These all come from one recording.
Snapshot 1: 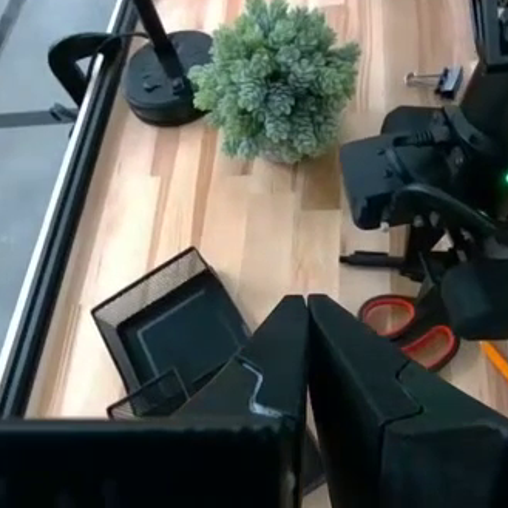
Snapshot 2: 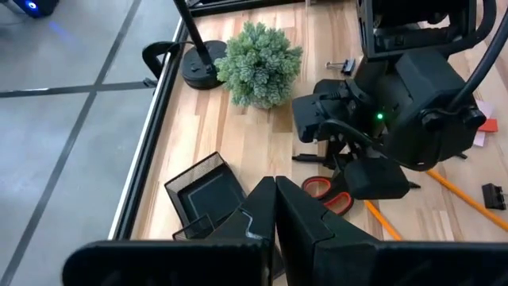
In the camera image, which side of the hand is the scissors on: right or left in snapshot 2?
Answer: right
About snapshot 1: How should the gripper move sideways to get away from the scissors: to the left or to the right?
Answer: left
